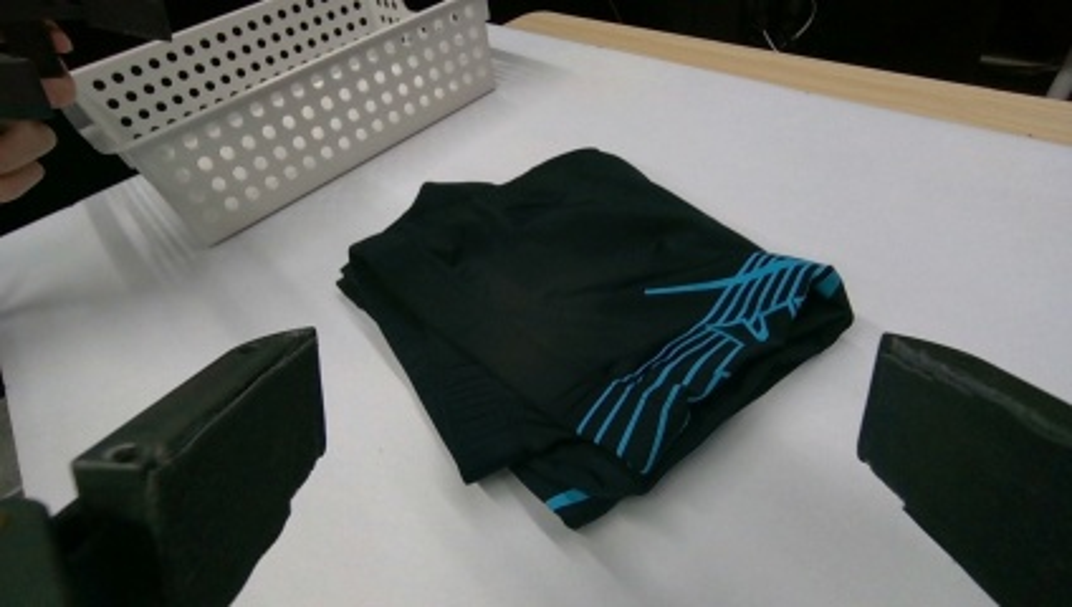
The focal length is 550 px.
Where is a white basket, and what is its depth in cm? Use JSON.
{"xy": [243, 110], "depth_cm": 34.7}
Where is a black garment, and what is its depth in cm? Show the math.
Position in the image: (590, 319)
Edges: (433, 421), (695, 210)
Span in the image = √((695 - 433)² + (421 - 210)²) = 336 px
Real span ≈ 16.4 cm
Depth = focal length × real span / span in the image = 550 × 16.4 / 336 = 26.8 cm
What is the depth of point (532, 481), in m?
0.20
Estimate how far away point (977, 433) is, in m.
0.07
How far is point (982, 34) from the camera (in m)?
1.14
